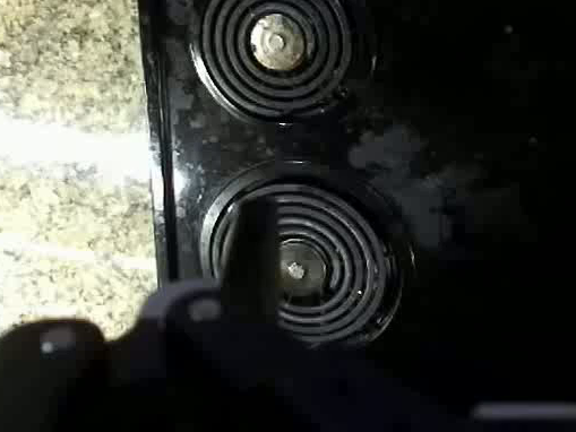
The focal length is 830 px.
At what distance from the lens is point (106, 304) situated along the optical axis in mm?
1032

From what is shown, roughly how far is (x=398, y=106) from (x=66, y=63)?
0.377 metres

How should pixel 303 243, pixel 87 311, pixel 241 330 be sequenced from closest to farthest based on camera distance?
pixel 241 330
pixel 303 243
pixel 87 311

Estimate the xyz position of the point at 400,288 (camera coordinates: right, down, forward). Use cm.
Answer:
(11.7, 7.5, 86.1)

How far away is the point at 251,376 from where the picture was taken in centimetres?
9.9

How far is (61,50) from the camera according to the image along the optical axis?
91.4cm

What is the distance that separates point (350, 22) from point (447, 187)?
188mm

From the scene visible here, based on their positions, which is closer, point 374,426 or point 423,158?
point 374,426

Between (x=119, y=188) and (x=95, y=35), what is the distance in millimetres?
175

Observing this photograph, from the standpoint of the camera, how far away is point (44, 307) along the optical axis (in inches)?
41.88

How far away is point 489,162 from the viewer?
78.8 centimetres

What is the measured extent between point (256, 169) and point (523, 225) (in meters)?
0.274

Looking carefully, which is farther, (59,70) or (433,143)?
(59,70)

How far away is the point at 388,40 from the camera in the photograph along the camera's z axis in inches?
30.29

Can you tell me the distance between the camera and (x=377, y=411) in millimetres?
90

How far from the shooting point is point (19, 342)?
111mm

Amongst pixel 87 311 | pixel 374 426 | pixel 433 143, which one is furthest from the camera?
pixel 87 311

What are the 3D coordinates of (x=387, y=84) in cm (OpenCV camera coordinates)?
(9.6, -12.7, 78.5)

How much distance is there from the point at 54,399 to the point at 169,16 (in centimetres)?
74.9

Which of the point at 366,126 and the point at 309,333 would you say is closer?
the point at 366,126

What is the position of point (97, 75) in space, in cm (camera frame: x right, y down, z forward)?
(-20.6, -15.4, 91.2)

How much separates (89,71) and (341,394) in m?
0.868

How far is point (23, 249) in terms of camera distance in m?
1.039
